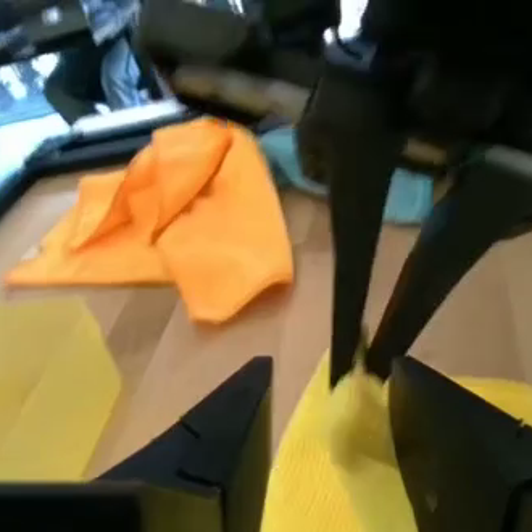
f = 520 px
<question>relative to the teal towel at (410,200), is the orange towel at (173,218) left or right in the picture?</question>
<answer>Left.</answer>
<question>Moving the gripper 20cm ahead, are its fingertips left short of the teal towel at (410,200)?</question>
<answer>Yep.</answer>
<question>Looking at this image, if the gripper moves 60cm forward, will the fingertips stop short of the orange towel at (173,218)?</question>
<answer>Nope.</answer>
